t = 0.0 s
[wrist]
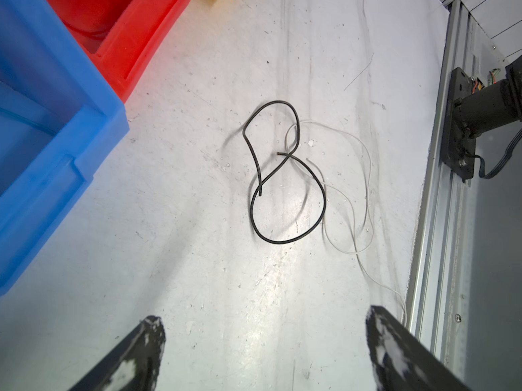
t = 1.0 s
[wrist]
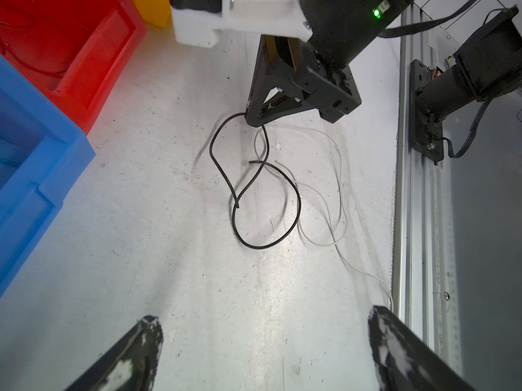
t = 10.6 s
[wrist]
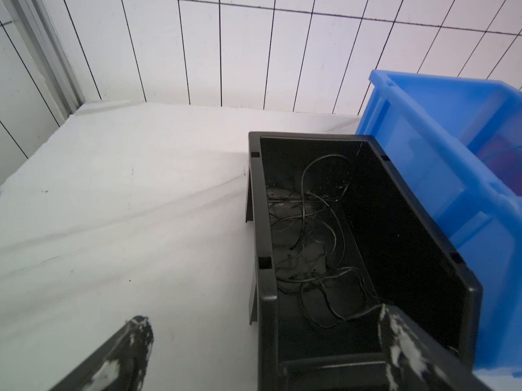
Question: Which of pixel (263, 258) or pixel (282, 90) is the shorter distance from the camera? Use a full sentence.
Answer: From the camera's viewpoint, the closer of pixel (263, 258) and pixel (282, 90) is pixel (263, 258).

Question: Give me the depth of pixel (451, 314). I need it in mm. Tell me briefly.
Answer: The range from the camera to pixel (451, 314) is 134 millimetres.

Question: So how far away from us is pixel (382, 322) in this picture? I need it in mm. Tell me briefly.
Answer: Pixel (382, 322) sits 95 millimetres from the camera.

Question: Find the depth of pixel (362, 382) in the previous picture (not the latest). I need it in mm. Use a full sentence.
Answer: The z-distance from the camera to pixel (362, 382) in the previous picture (not the latest) is 231 millimetres.

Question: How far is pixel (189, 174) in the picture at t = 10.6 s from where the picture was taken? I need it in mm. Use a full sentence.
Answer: Pixel (189, 174) in the picture at t = 10.6 s lies at roughly 264 millimetres from the camera.

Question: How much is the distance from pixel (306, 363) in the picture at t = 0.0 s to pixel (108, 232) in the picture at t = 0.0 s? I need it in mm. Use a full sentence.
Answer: A string stretched from pixel (306, 363) in the picture at t = 0.0 s to pixel (108, 232) in the picture at t = 0.0 s would measure 196 millimetres.

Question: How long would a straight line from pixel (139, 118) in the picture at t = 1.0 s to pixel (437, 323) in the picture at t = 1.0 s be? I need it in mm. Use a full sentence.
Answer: Taking depth into account, pixel (139, 118) in the picture at t = 1.0 s and pixel (437, 323) in the picture at t = 1.0 s are 408 millimetres apart.

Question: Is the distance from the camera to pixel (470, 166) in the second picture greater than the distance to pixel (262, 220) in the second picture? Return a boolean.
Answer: true

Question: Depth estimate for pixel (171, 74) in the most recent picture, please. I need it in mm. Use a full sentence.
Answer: By my estimate, pixel (171, 74) in the most recent picture is 351 millimetres from the camera.

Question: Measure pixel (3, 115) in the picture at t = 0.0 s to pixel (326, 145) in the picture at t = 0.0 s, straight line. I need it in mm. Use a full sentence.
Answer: The estimated distance from pixel (326, 145) in the picture at t = 0.0 s to pixel (3, 115) in the picture at t = 0.0 s is 269 millimetres.

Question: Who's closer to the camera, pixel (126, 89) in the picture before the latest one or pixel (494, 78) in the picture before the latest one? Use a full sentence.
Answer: Pixel (126, 89) in the picture before the latest one and pixel (494, 78) in the picture before the latest one differ in depth, and the closer of them is pixel (126, 89) in the picture before the latest one.

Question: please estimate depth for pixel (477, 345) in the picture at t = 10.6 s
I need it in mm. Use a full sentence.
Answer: Along the camera's viewing axis, pixel (477, 345) in the picture at t = 10.6 s is 131 millimetres out.

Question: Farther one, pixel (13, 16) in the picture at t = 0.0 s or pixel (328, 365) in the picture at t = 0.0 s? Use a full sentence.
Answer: Depth comparison of pixel (13, 16) in the picture at t = 0.0 s and pixel (328, 365) in the picture at t = 0.0 s: the farther is pixel (328, 365) in the picture at t = 0.0 s.

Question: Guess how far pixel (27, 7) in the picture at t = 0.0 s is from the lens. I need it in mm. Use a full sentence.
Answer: The range from the camera to pixel (27, 7) in the picture at t = 0.0 s is 78 millimetres.

